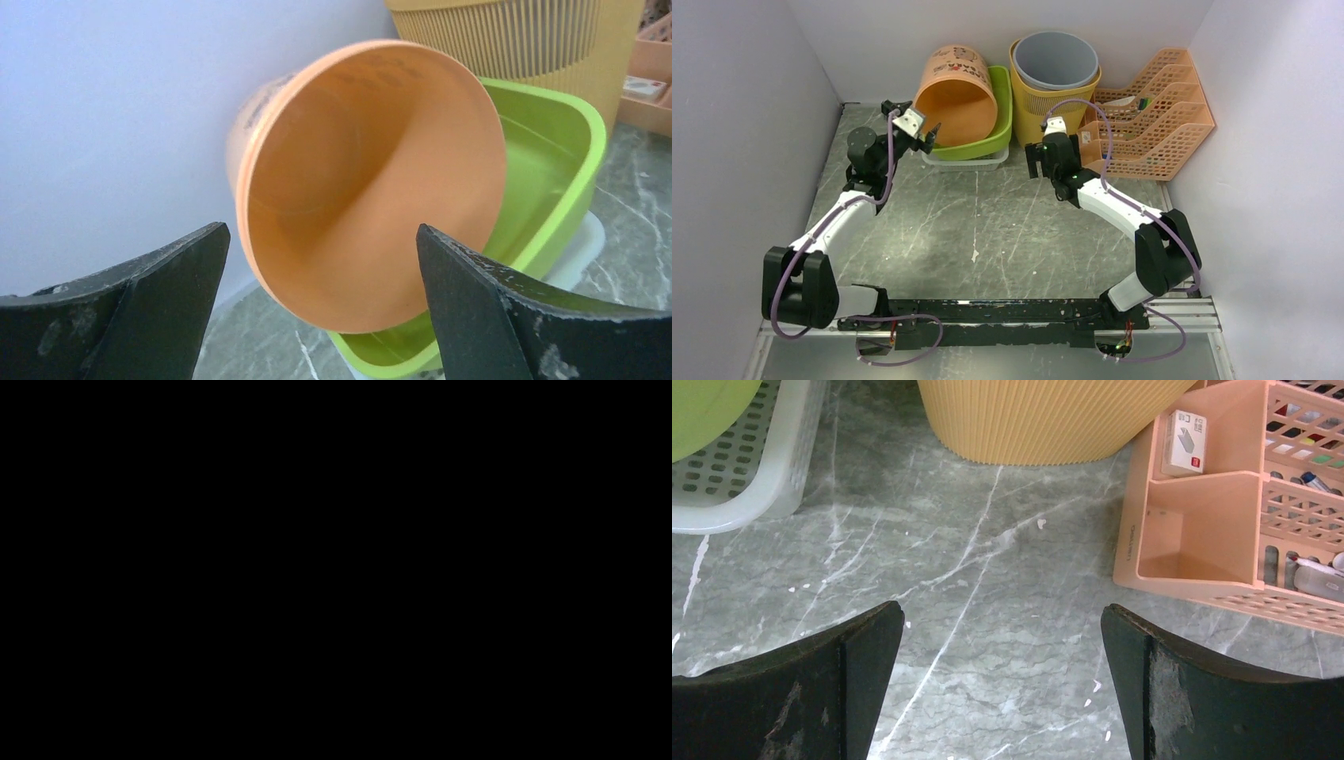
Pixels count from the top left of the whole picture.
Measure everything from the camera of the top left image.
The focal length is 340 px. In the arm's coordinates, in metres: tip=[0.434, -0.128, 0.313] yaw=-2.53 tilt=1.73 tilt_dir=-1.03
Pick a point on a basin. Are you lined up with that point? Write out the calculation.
Basin: pixel (554, 159)
Spot straight below the gripper: (415, 360)
Error right in the image ≈ 0.156 m
Error up in the image ≈ 0.154 m
Image right, in the arm's axes = (cos(yaw), sin(yaw)) = (cos(-2.53), sin(-2.53)) = (-0.819, -0.574)
Image up, in the arm's axes = (-sin(yaw), cos(yaw)) = (0.574, -0.819)
Move = error right × image right + error up × image up = 0.156 × (-0.819, -0.574) + 0.154 × (0.574, -0.819) = (-0.039, -0.216) m
New position = tip + move = (0.434, -0.128) + (-0.039, -0.216) = (0.395, -0.344) m
Length of the move = √((-0.039)² + (-0.216)²) = 0.219 m
Lined up (within 0.02 m)? 0.219 ≥ 0.02, so no
